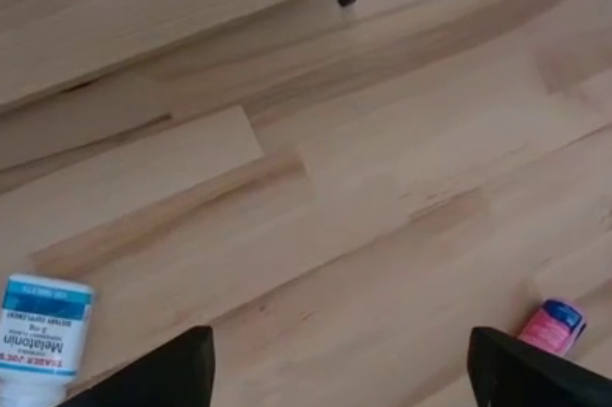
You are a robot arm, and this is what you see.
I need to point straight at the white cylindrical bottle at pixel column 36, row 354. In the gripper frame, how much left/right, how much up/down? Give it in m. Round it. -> Go 0.17 meters left and 0.10 meters down.
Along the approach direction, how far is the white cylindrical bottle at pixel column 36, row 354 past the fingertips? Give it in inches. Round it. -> Close to 6 inches.
